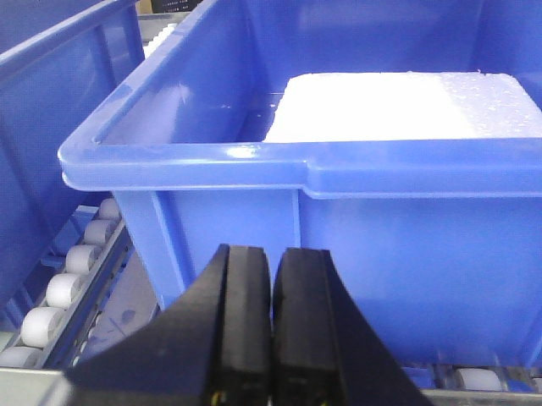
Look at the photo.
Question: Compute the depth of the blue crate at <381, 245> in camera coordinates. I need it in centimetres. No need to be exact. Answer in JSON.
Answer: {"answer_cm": 21}

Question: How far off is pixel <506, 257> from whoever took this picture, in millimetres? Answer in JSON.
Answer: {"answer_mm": 207}

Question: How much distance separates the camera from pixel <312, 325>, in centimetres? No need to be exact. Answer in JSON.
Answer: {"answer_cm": 8}

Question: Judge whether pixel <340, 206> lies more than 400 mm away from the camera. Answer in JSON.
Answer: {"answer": false}

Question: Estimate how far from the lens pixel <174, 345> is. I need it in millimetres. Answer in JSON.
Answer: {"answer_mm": 70}

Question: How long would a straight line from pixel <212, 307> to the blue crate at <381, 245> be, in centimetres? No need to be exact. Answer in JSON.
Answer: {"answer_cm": 14}

